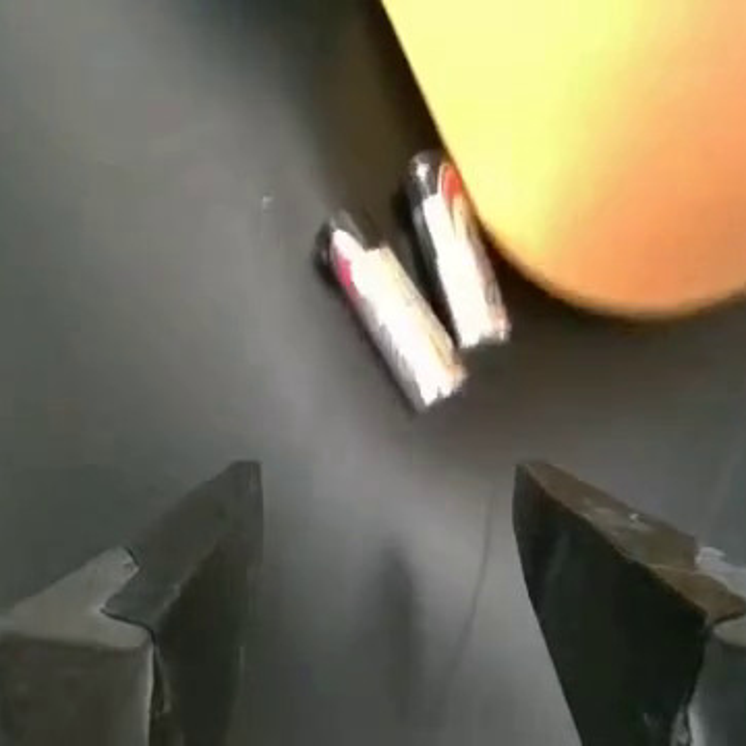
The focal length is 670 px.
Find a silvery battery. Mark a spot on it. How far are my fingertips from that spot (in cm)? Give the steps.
Where the fingertips would meet: at (380, 490), depth: about 10.9 cm
Silvery battery: at (458, 268), depth: about 16.5 cm
Forward = object depth - fingertip depth = 16.5 - 10.9 = 5.6 cm
Right of the fingertips: about 2.5 cm
Down from the fingertips: about -4.5 cm
Distance = sqrt(forward^2 + right^2 + down^2) = sqrt(5.6^2 + 2.5^2 + (-4.5)^2) = 7.6 cm
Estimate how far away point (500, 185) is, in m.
0.177
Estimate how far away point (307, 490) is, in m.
0.154
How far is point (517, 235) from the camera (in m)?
0.174
